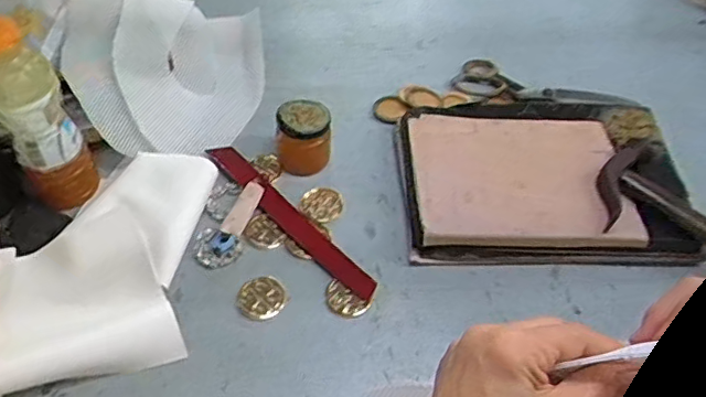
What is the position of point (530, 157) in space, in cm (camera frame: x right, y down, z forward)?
(19.1, -4.5, 66.4)

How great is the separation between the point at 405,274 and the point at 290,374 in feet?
0.486

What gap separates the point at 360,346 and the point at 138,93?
377 millimetres

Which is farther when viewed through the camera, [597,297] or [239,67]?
[239,67]

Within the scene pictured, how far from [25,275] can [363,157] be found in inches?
14.23

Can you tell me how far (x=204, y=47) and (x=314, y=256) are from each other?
0.331 m

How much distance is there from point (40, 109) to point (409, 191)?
373mm

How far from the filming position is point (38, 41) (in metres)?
0.738

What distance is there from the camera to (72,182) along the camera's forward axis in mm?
644

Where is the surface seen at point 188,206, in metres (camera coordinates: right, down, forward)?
(-0.170, 0.009, 0.633)

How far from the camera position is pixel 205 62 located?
76.8cm

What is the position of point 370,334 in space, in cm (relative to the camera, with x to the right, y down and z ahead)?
(1.6, 12.6, 56.9)

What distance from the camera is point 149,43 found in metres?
0.741

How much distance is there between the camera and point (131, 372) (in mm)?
538

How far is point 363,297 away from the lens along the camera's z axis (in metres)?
0.589

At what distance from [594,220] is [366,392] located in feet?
0.906

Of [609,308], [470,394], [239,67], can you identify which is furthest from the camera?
[239,67]

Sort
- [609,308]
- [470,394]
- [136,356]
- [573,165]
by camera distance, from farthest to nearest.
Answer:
1. [573,165]
2. [609,308]
3. [136,356]
4. [470,394]

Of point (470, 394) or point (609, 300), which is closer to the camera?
point (470, 394)

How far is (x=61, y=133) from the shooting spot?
598 millimetres

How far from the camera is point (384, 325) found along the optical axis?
1.884 feet

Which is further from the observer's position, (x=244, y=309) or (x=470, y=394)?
(x=244, y=309)

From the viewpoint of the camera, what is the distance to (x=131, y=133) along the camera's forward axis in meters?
0.684
